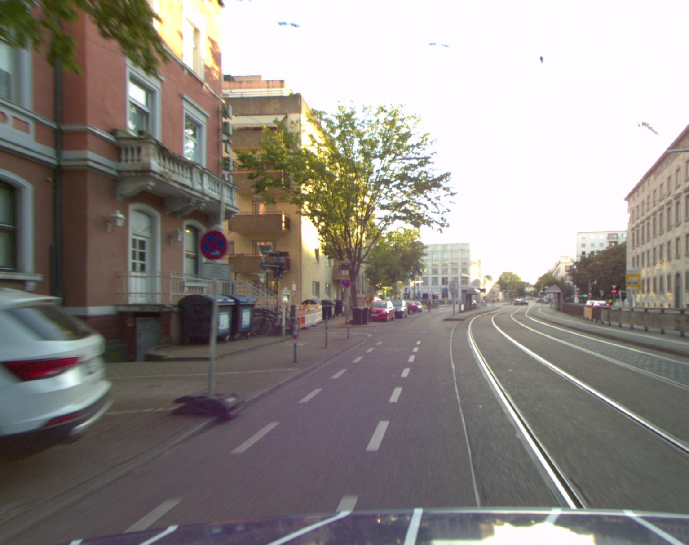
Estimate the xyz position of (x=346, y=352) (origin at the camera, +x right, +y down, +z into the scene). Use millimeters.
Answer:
(203, 2506, 12717)

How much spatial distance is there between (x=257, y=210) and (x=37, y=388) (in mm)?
27764

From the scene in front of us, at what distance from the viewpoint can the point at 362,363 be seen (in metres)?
10.7

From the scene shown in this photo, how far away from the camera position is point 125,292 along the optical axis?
42.1 ft

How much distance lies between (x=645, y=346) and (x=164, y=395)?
41.2ft

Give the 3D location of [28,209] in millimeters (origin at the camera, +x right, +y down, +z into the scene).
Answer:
(-7086, -1383, 11214)

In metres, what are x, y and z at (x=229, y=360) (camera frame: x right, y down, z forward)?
(-2.72, 2.26, 10.91)

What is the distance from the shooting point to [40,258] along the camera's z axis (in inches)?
450

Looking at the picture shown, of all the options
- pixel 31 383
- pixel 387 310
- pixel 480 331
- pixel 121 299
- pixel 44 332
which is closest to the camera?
pixel 31 383

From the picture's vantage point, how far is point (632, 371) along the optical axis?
7732 mm

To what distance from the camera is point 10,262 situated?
1097cm

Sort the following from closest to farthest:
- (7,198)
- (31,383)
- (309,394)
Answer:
(31,383) → (309,394) → (7,198)

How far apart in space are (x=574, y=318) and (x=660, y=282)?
35.7 meters

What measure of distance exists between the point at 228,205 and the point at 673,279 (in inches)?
2077

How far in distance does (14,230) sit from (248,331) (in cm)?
597

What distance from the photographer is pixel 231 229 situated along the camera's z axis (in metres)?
29.2

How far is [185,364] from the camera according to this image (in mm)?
10029

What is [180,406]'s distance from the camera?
21.9ft

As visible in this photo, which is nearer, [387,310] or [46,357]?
[46,357]

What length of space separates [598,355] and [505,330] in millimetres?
8946

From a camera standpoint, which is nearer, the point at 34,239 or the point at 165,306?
the point at 34,239

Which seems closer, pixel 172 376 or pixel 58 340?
pixel 58 340

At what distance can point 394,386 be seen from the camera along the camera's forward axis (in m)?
7.68
